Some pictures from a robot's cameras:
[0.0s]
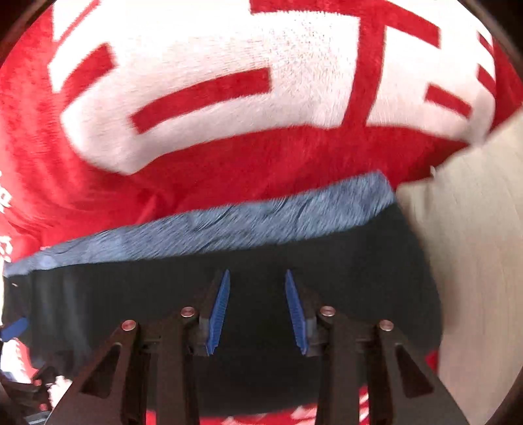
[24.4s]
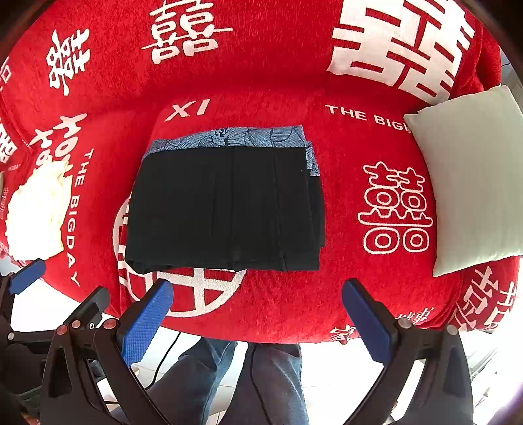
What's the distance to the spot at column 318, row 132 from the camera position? Estimated at 0.341 m.
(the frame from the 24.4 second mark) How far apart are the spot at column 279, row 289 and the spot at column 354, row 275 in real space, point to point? It comes to 0.124 m.
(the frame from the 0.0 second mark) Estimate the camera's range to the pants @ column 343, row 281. It's 0.127 m away.
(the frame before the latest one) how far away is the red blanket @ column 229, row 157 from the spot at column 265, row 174 approx 0.030 m
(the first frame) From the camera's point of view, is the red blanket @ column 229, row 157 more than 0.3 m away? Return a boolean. false
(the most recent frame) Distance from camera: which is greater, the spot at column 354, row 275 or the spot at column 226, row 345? That would be the spot at column 226, row 345.
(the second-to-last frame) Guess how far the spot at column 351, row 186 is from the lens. Somewhere near 0.147 m.
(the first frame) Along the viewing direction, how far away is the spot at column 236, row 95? The camera is 0.093 m from the spot at column 236, row 95.
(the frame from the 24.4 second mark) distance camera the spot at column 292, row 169 Looks like 0.257 m.
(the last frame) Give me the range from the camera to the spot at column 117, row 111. Estimated at 0.384 m.
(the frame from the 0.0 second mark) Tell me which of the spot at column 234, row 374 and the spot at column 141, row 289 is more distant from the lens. Looks like the spot at column 141, row 289.
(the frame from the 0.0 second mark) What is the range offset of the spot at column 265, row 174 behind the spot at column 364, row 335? Around 0.080 m deeper.
